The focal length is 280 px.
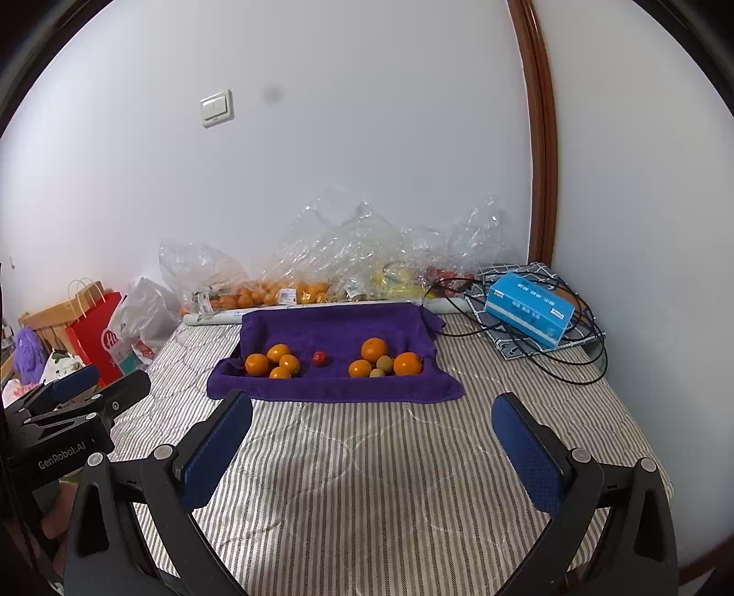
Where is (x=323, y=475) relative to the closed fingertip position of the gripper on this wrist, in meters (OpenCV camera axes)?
(-0.059, 0.155, 0.161)

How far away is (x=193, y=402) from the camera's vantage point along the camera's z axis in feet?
1.30

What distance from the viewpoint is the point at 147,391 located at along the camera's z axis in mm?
135

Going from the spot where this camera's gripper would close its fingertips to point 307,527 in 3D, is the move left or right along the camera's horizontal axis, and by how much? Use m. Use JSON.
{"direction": "left", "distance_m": 0.071}

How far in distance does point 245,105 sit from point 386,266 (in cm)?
53.0

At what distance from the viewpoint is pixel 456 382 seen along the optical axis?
1.278 feet

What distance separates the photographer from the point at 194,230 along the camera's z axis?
63.7cm

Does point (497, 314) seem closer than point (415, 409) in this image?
No

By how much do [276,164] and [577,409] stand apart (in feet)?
2.51

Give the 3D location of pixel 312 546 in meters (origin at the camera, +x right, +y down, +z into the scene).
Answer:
(-0.062, 0.241, 0.212)

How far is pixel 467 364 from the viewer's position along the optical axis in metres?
0.43

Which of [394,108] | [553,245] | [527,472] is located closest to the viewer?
[527,472]

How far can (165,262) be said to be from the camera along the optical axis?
45.0 cm

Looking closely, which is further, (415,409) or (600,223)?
(600,223)

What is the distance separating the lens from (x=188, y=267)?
50.2 centimetres

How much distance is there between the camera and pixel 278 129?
530 millimetres

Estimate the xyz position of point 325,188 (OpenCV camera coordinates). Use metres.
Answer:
(-0.110, -0.291, 0.609)

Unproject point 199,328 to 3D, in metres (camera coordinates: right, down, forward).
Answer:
(-0.426, 0.038, 0.602)

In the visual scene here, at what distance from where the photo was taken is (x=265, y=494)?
26.6cm

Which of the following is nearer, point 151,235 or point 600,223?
point 600,223

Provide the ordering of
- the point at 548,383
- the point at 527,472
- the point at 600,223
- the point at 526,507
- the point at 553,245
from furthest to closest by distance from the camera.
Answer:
1. the point at 553,245
2. the point at 600,223
3. the point at 548,383
4. the point at 526,507
5. the point at 527,472

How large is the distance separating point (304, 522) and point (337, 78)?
79.6cm

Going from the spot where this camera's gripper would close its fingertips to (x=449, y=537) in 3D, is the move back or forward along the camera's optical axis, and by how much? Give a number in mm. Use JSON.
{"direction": "forward", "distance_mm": 82}

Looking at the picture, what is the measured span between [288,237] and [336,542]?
58.8 cm

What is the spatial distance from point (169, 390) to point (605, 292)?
2.874 feet

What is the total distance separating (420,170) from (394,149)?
0.08m

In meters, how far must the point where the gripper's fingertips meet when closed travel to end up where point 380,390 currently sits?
0.26
